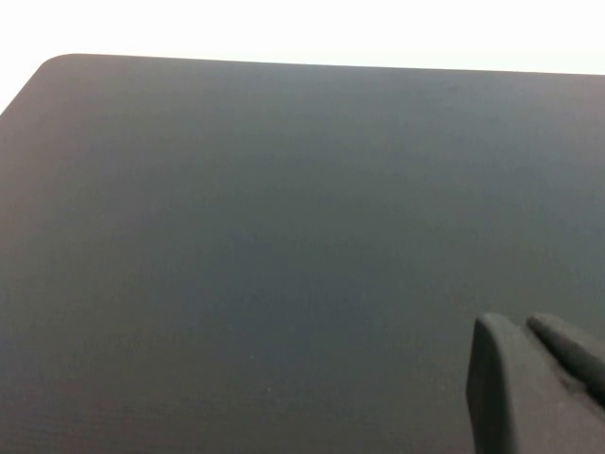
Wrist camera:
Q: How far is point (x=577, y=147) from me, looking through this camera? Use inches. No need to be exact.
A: roughly 16 inches
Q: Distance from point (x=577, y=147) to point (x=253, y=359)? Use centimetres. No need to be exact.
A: roughly 28 centimetres
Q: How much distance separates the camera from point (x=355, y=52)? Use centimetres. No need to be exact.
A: roughly 57 centimetres
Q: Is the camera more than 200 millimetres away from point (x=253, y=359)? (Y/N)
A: Y
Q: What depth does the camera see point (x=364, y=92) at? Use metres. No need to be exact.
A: roughly 0.51 metres
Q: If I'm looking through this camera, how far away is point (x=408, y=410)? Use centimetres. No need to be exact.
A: roughly 25 centimetres
